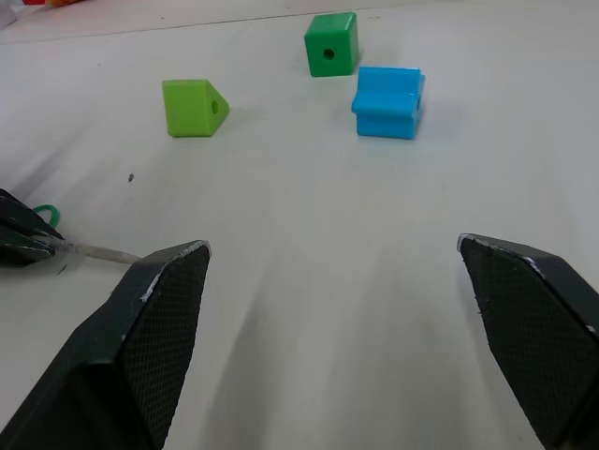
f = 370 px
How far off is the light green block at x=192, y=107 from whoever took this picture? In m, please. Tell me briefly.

It's 0.217 m away.

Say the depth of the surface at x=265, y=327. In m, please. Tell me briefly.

Maybe 0.125 m.

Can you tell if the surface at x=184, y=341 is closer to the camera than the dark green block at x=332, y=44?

yes

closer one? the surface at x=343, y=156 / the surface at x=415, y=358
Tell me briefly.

The surface at x=415, y=358 is in front.

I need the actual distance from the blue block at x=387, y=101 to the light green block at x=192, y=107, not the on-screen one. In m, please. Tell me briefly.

Around 0.115 m, point to point.

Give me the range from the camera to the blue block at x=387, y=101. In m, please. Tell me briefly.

About 0.173 m.

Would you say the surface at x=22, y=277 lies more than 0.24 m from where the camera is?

no

